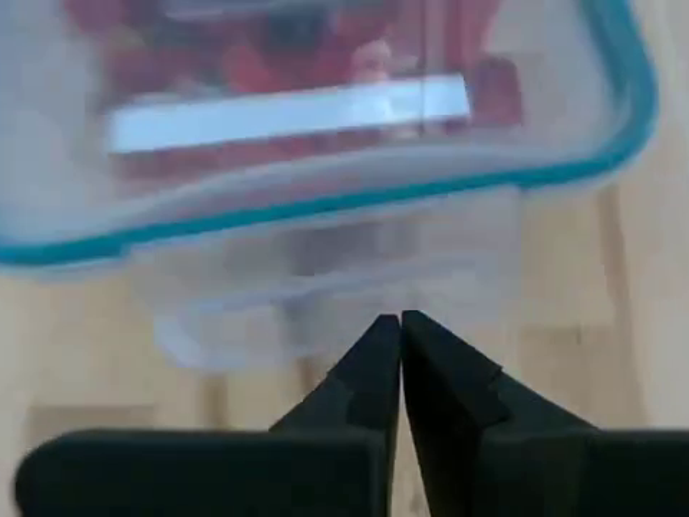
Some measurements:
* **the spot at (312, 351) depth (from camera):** 164 millimetres.
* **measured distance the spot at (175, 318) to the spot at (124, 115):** 77 millimetres.
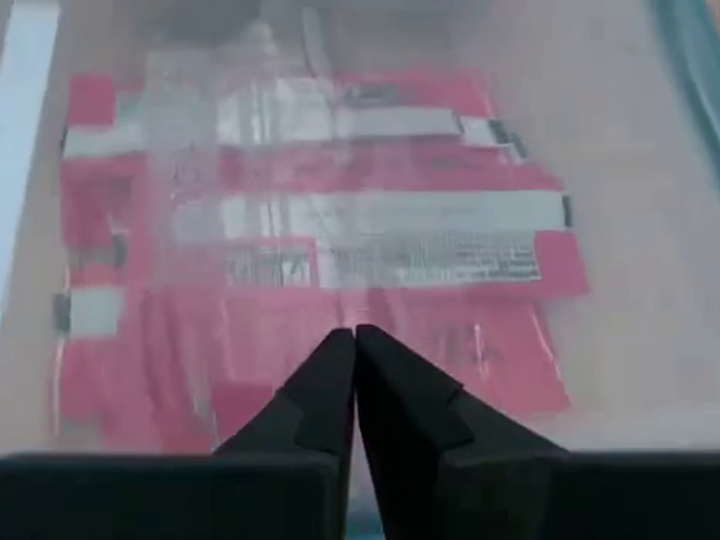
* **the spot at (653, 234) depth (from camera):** 214 millimetres.
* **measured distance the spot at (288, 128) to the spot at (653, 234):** 151 millimetres.
